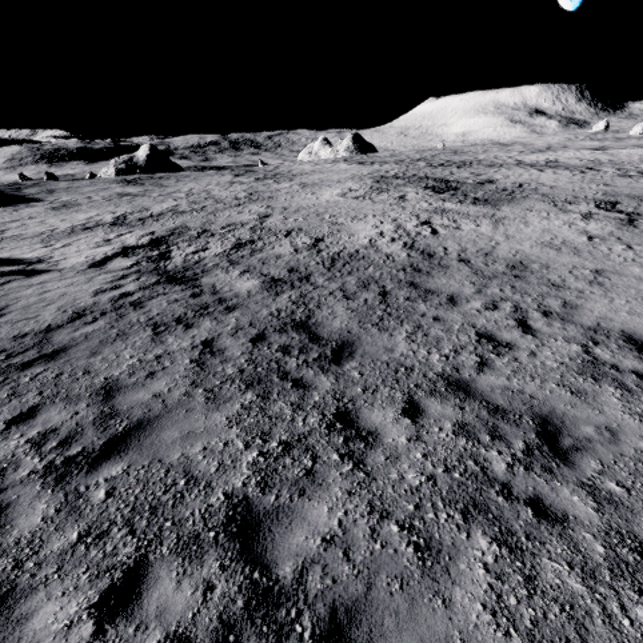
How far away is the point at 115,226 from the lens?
26.6 metres

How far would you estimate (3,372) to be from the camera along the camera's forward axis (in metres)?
8.31

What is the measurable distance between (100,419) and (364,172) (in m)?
49.6

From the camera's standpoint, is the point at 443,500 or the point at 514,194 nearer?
the point at 443,500

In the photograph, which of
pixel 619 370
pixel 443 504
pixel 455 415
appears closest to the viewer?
pixel 443 504

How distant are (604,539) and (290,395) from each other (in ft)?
14.8

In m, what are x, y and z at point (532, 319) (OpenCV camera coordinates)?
(4.83, -0.05, 9.37)

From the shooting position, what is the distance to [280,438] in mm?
5863

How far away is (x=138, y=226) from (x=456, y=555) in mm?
26299

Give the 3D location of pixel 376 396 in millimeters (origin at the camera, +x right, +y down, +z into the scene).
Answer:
(907, 1206, 6786)

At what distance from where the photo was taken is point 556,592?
350cm

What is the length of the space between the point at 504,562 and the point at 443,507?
0.80 metres

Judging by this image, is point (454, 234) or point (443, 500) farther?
point (454, 234)

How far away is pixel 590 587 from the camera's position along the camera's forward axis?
3517 millimetres

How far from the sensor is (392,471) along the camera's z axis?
5.07 metres

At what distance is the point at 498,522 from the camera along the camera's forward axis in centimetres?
425

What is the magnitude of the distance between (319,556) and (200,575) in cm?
107

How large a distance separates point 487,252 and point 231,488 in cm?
1283

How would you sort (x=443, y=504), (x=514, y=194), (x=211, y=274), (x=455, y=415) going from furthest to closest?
(x=514, y=194) > (x=211, y=274) > (x=455, y=415) > (x=443, y=504)

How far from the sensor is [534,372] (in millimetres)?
7211

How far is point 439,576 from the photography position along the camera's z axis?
3.72 meters

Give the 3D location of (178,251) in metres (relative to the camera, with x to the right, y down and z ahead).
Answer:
(-6.04, -2.99, 18.74)

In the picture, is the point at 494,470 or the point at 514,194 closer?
the point at 494,470
